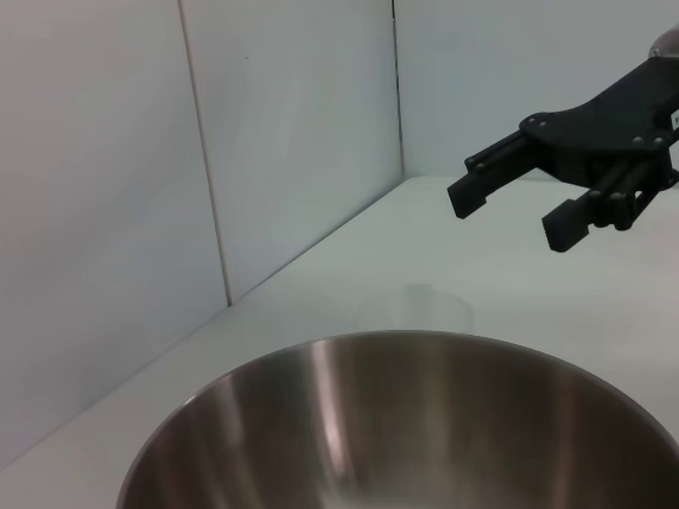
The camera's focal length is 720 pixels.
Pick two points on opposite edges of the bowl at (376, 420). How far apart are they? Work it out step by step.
Actual size: about 20.2 cm
Edges: (166, 420), (654, 420)
Apparent size = 654 - 166 = 488 px
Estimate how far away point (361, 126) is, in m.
0.829
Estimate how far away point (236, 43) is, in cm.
61.6
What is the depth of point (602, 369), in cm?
48.3
